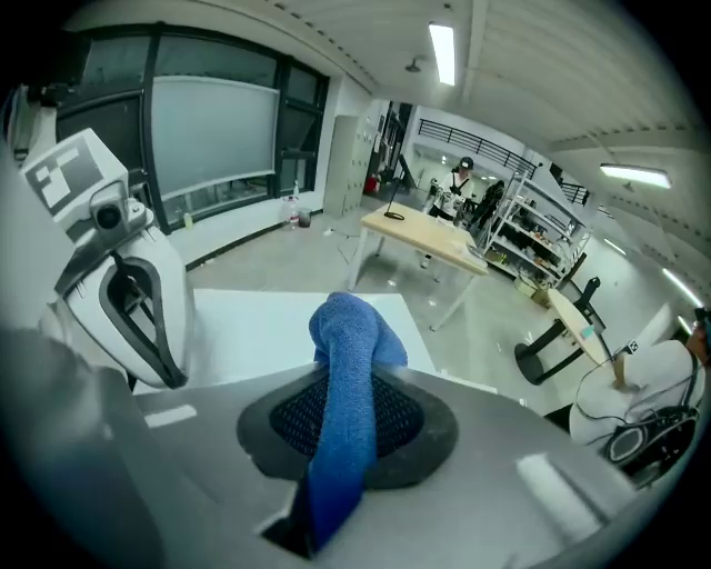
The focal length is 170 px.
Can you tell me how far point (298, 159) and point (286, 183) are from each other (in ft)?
1.543

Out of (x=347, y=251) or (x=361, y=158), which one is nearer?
(x=347, y=251)

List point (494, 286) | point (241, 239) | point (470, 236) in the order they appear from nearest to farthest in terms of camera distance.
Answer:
point (470, 236) < point (241, 239) < point (494, 286)

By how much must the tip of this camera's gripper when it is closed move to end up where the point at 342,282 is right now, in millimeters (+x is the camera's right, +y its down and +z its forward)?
(-122, -9, 1671)

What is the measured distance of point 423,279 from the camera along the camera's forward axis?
2045 millimetres

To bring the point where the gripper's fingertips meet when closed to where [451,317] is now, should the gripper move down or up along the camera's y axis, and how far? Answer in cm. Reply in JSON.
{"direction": "down", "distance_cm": 36.3}

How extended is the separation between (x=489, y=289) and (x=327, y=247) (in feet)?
8.385

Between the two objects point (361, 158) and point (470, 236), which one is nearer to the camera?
point (470, 236)

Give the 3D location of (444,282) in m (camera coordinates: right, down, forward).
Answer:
(1.212, 0.056, 2.085)

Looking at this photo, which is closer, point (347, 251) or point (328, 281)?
point (328, 281)

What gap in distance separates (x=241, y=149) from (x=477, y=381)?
3504mm

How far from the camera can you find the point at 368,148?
274.2 centimetres

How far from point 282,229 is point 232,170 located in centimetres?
107.9

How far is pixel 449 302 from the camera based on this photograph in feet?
5.902

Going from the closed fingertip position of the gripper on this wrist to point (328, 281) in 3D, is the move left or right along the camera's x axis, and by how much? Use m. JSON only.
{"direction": "left", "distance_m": 0.274}

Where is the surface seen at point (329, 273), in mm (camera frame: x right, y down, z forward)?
(-283, -53, 1840)

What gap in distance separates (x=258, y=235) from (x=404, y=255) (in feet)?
7.033

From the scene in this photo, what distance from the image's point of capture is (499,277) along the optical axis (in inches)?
102.59

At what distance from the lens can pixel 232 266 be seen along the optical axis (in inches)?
64.14

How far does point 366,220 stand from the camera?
3.928ft

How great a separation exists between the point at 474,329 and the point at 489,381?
583 millimetres

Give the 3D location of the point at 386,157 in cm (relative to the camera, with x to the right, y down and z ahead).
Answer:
(77.8, -302.5, 358.9)

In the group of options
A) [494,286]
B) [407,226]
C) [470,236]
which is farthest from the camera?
[494,286]

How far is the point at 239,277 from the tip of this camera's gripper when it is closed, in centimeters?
186.8

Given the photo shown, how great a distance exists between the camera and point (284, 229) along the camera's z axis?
2.388m

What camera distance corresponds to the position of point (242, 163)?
1638mm

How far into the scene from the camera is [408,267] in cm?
218.8
